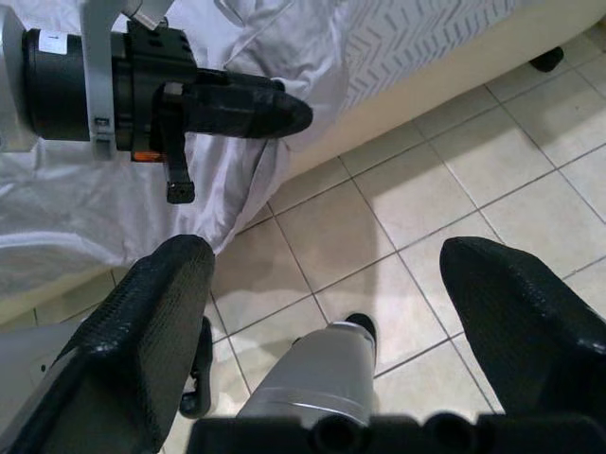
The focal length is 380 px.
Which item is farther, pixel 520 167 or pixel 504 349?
pixel 520 167

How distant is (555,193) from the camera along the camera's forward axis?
70.8 cm

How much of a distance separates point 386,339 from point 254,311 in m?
0.246

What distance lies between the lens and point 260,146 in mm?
315

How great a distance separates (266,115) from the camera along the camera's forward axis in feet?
0.759

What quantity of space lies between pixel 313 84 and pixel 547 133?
0.624 meters

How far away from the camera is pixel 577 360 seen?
2.32 inches

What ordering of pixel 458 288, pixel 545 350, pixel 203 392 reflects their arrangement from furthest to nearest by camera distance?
pixel 203 392 > pixel 458 288 > pixel 545 350

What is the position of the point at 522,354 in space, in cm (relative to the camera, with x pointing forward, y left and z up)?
(6.9, -4.0, -2.4)

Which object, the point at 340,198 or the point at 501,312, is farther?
the point at 340,198

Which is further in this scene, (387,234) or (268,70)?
(387,234)

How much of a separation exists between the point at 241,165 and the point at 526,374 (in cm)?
28.6

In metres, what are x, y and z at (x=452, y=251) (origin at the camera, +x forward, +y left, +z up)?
(0.100, -0.039, -0.007)

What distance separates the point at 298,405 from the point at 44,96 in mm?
207

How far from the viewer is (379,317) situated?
0.686 metres

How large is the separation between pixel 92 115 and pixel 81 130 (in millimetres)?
13

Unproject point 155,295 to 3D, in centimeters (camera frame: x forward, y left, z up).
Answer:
(7.0, 2.7, -1.3)

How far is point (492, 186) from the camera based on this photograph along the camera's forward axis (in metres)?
0.720

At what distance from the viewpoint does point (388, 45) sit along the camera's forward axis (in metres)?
0.361

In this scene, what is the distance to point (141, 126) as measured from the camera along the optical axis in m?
0.200

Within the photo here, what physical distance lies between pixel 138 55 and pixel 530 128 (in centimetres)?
76.9

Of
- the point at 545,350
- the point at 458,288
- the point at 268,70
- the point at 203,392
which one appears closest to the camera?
the point at 545,350

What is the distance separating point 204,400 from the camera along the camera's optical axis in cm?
58.1
